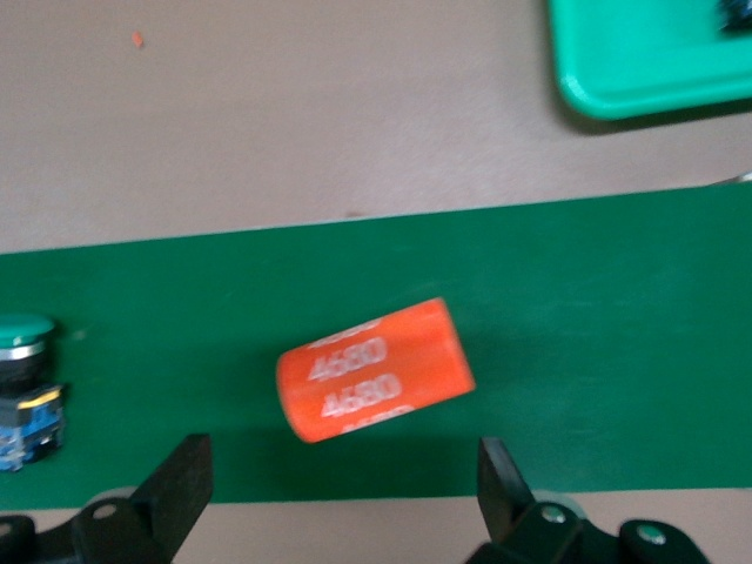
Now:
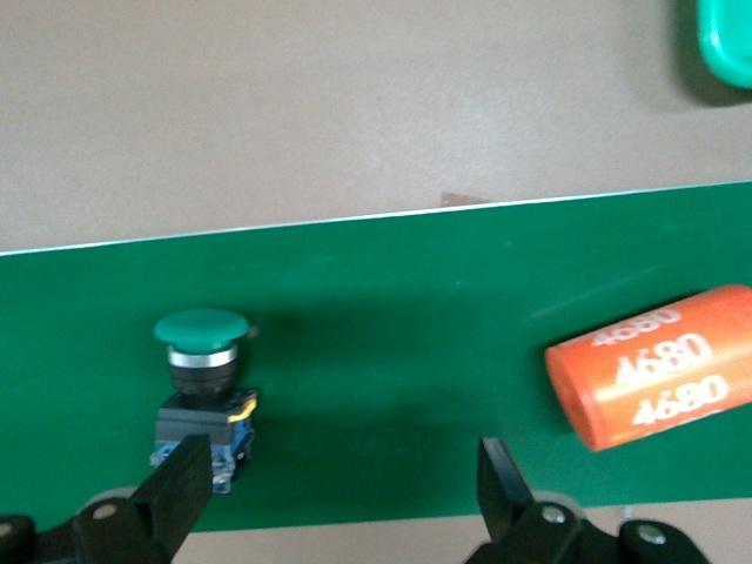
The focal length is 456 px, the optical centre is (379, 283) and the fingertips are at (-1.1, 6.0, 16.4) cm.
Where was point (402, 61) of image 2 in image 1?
[313, 98]
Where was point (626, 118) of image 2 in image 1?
[508, 145]
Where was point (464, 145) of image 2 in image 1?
[363, 169]
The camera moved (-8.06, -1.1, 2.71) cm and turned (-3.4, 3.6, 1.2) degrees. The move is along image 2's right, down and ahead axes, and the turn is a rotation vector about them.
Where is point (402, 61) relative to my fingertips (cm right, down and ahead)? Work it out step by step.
Same point in image 1: (313, 98)
Lens distortion: small
With the camera's turn undone = (313, 98) rotated by (3.4, -3.6, -1.2) degrees = (277, 65)
Parallax in x = 277 - 402 = -125 px
Pixels from centre = 277 - 379 = -102 px
Depth = (focal length * move right - pixels from centre * move ahead) / parallax = (456 * (-8.06) - (-102) * 2.71) / (-125) = (-3675.36 - (-276.42)) / (-125) = -3398.94 / (-125) = 27.2 cm
Right of the camera ~ 1.4 cm
Down from the camera ~ -13.4 cm
From the fingertips = (right, down, depth) - fingertips = (1.4, -13.4, 27.2) - (-1.1, 6.0, 16.4) = (2.5, -19.4, 10.8) cm
Between the fingers? no
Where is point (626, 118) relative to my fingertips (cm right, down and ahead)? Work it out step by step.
Same point in image 1: (508, 145)
Lens distortion: small
With the camera's turn undone = (508, 145) rotated by (3.4, -3.6, -1.2) degrees = (477, 115)
Parallax in x = 477 - 626 = -149 px
Pixels from centre = 477 - 379 = 98 px
Depth = (focal length * move right - pixels from centre * move ahead) / parallax = (456 * (-8.06) - 98 * 2.71) / (-149) = (-3675.36 - 265.58) / (-149) = -3940.94 / (-149) = 26.4 cm
Right of the camera ~ 14.5 cm
Down from the camera ~ -9.8 cm
From the fingertips = (right, down, depth) - fingertips = (14.5, -9.8, 26.4) - (-1.1, 6.0, 16.4) = (15.6, -15.8, 10.0) cm
Between the fingers? no
